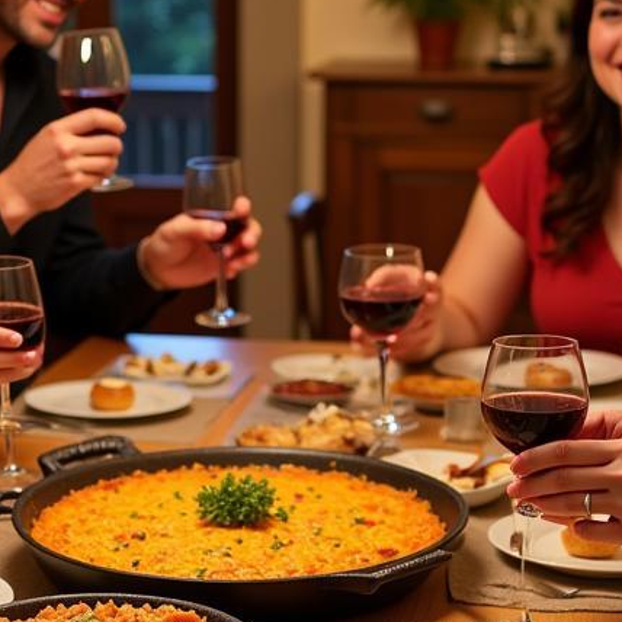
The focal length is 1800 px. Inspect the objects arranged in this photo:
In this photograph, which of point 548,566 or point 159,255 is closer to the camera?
point 548,566

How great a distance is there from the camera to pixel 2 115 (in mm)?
3540

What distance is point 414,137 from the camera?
18.2 ft

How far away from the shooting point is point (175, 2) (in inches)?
246

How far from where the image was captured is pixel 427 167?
554cm

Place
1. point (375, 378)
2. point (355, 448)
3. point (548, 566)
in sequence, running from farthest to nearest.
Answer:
1. point (375, 378)
2. point (355, 448)
3. point (548, 566)

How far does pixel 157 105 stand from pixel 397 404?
3802 mm

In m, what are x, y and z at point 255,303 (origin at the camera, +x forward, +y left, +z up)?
(6.22, 0.19, 0.03)

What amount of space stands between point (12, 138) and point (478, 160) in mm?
2247

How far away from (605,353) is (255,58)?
127 inches

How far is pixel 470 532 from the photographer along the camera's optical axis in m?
2.11

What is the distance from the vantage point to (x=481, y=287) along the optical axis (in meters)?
3.30

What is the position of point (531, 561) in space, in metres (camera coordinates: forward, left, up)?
(1.95, -0.24, -0.27)

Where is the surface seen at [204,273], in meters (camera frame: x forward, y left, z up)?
(3.01, 0.18, 0.06)

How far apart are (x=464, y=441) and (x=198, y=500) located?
0.58 metres

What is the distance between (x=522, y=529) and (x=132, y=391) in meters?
0.84

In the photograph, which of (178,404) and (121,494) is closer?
(121,494)

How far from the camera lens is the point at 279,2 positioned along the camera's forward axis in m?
5.95

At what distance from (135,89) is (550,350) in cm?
476

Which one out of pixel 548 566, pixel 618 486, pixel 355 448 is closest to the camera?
pixel 618 486

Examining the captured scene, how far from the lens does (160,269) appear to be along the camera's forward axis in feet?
10.2

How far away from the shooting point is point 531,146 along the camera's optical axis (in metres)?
3.33
